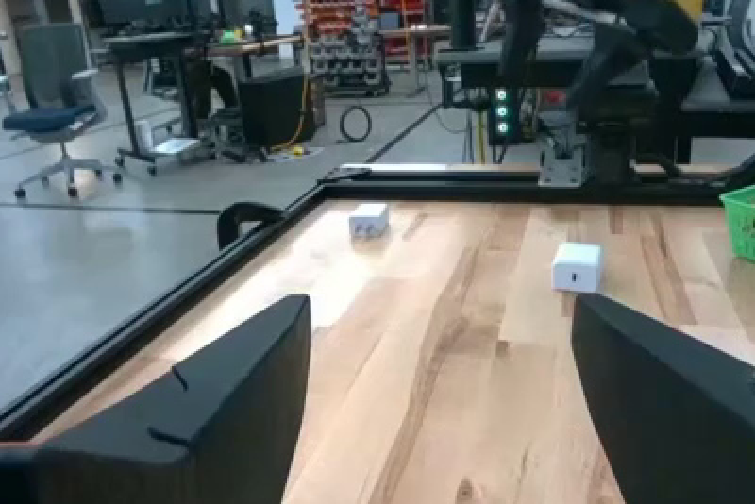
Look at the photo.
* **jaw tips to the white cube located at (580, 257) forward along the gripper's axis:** 38 centimetres.
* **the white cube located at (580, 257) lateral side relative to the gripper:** Right.
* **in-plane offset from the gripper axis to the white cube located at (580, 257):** Right 15 centimetres; down 16 centimetres.
